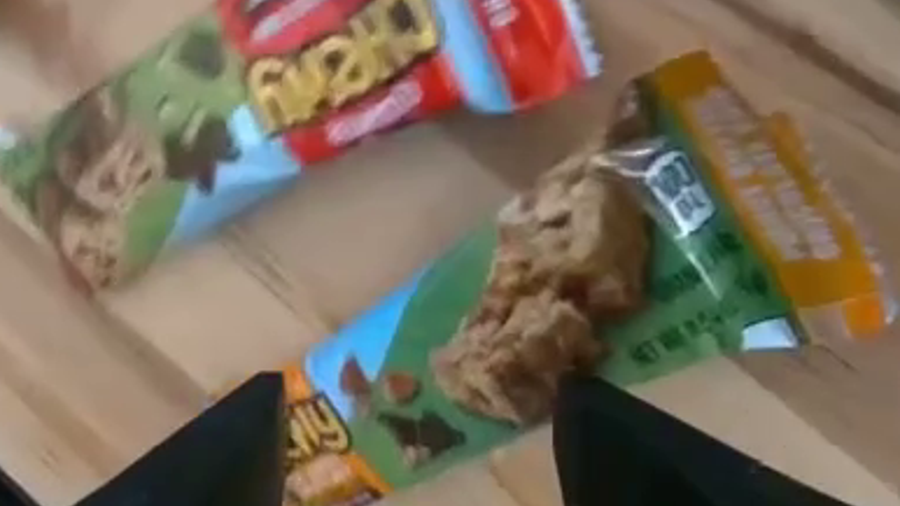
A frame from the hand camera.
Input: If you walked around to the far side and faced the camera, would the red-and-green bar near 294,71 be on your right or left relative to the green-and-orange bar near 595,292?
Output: Right.
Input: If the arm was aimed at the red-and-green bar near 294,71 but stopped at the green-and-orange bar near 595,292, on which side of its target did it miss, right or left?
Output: Right.
